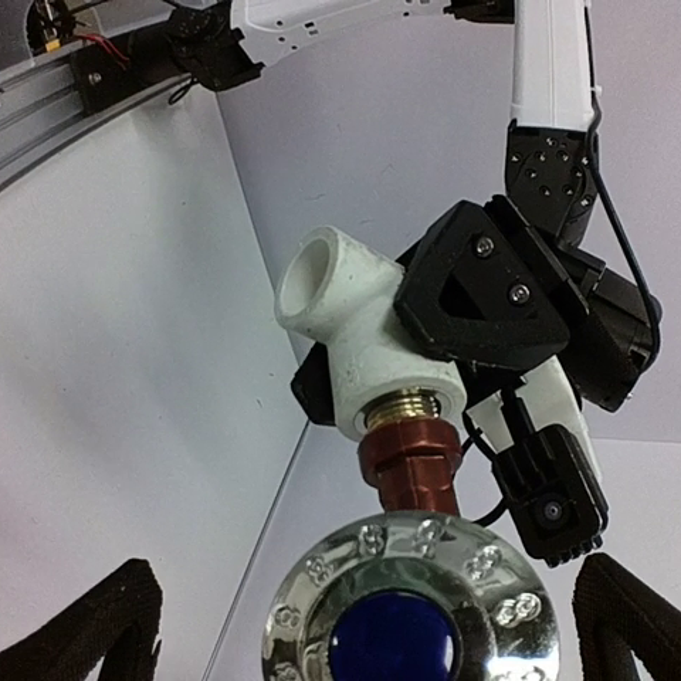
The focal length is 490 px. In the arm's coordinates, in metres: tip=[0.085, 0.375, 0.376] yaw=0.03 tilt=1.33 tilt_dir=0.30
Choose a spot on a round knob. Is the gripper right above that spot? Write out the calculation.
Round knob: pixel (407, 612)
Spot straight below the gripper: left of the image
Error right in the image ≈ -0.016 m (measured in the arm's xy plane; from this camera angle, the point appears right of the landing spot)
Error up in the image ≈ 0.008 m
Image right, in the arm's axes = (cos(yaw), sin(yaw)) = (cos(0.03), sin(0.03)) = (1.000, 0.030)
Image up, in the arm's axes = (-sin(yaw), cos(yaw)) = (-0.030, 1.000)
Move = error right × image right + error up × image up = -0.016 × (1.000, 0.030) + 0.008 × (-0.030, 1.000) = (-0.016, 0.008) m
New position = tip + move = (0.085, 0.375) + (-0.016, 0.008) = (0.069, 0.383) m
Length of the move = √((-0.016)² + 0.008²) = 0.018 m
Lined up (within 0.02 m)? 0.018 < 0.02, so yes
